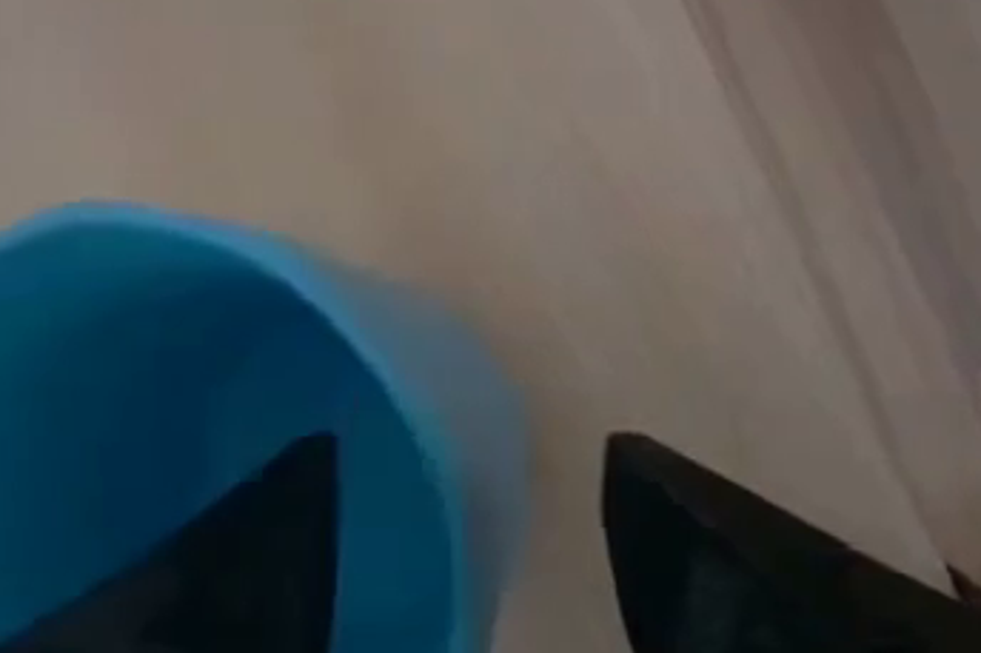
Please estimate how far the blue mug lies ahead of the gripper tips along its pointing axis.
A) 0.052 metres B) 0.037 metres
A)
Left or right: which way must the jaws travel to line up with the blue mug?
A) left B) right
A)
